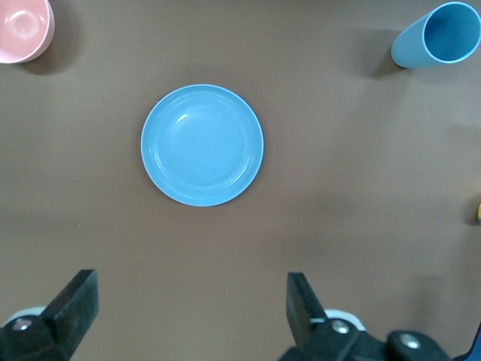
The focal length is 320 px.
From the fingertips, the distance to the blue plate seen at (202, 145) comes to 39.2 centimeters.
